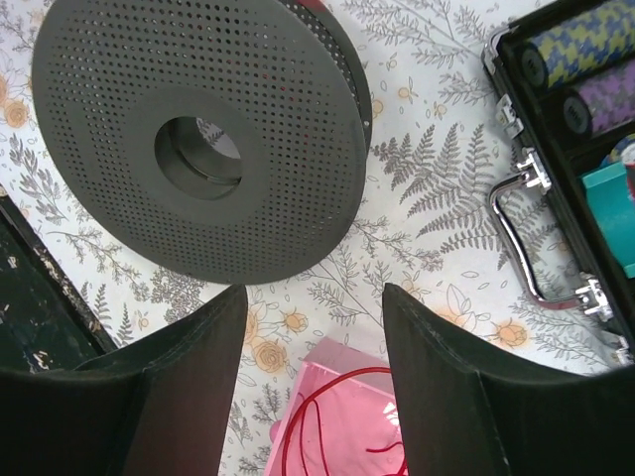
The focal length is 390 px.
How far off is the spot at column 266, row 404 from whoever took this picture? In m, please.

0.339 meters

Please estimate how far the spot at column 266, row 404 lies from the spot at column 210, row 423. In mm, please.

257 millimeters

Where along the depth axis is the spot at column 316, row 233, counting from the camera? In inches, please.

9.8 inches

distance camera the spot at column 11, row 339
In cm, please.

39.3 centimeters

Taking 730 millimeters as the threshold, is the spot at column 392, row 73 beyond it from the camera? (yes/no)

No

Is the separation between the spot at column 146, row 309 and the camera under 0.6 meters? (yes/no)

Yes

